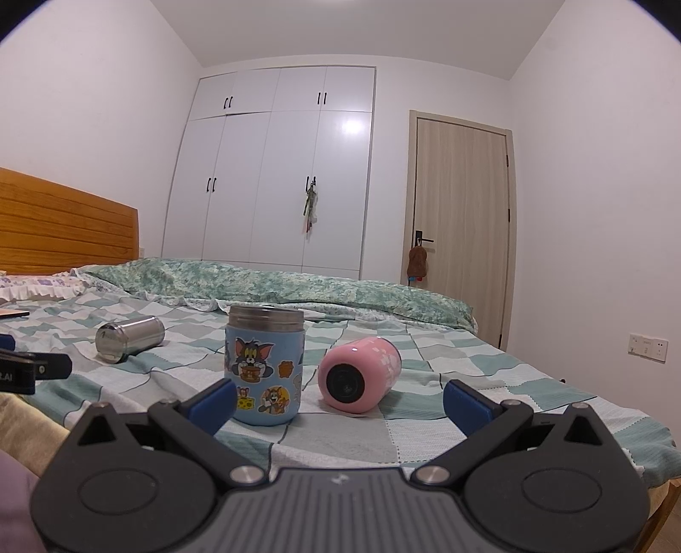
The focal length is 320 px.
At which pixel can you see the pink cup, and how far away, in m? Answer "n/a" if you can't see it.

(x=360, y=375), 0.3 m

